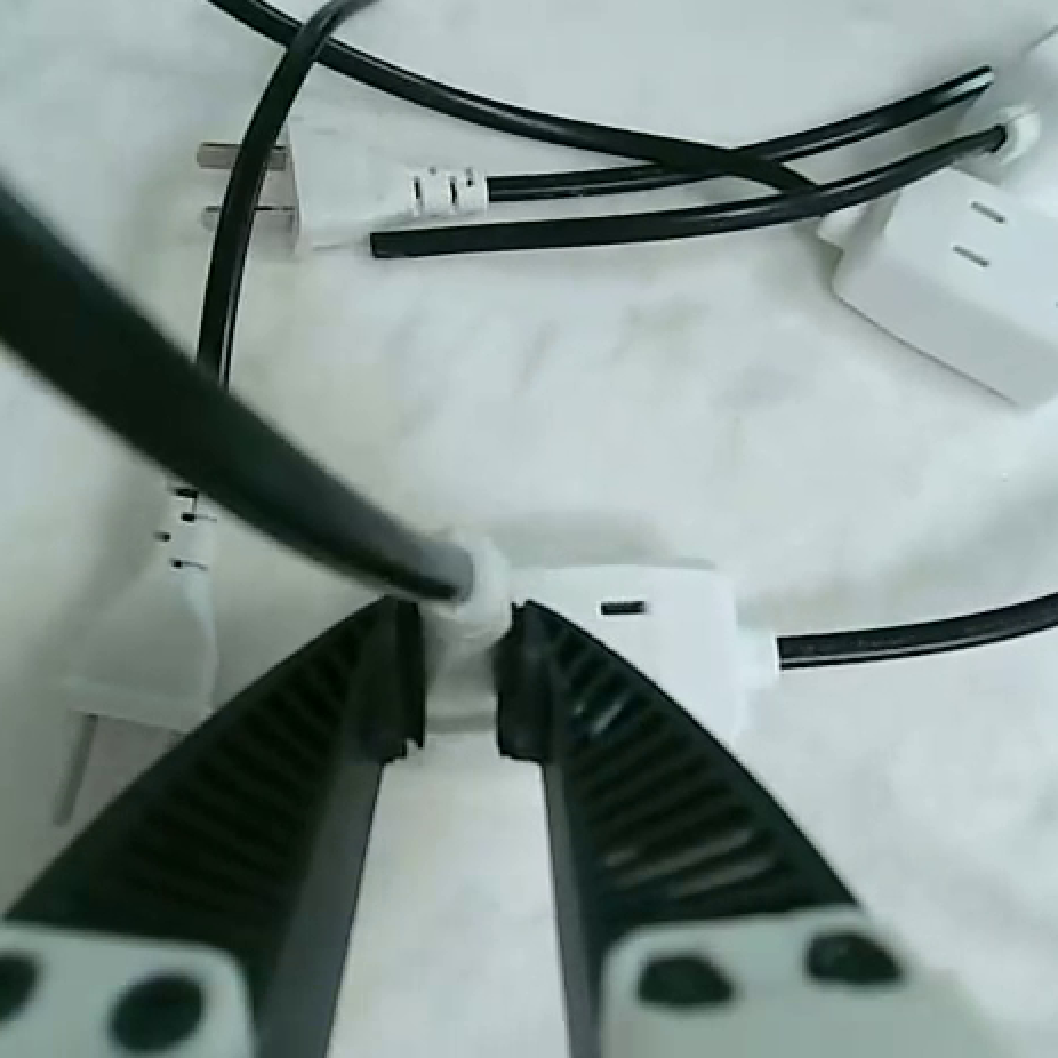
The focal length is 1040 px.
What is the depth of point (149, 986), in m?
0.073
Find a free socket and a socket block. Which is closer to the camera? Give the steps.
Free socket: pixel (972, 279), depth ≈ 19.4 cm
Socket block: pixel (663, 631), depth ≈ 16.1 cm
Compare the depths: 16.1 < 19.4
Answer: socket block
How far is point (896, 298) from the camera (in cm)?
19.9
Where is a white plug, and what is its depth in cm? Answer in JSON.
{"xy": [471, 583], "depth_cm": 12.4}
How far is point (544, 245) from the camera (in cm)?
19.6
